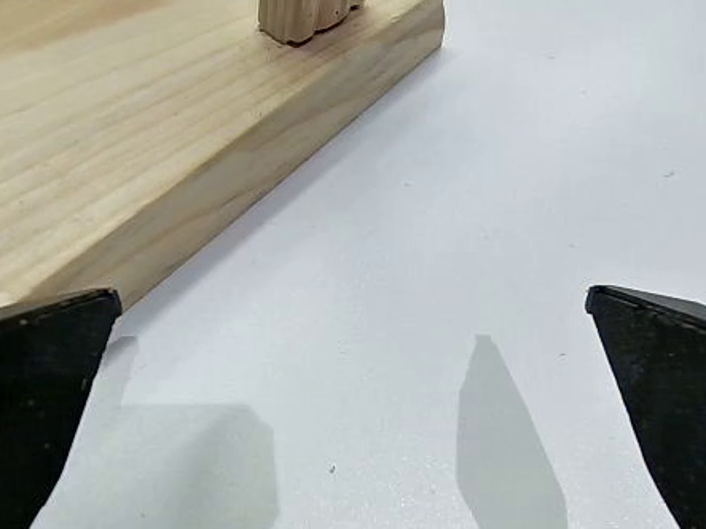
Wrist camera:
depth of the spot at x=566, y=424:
12.0 centimetres
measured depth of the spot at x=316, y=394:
12.3 centimetres
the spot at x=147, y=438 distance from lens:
11.6 centimetres
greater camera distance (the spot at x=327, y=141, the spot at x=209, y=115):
The spot at x=327, y=141
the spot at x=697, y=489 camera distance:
6.9 centimetres
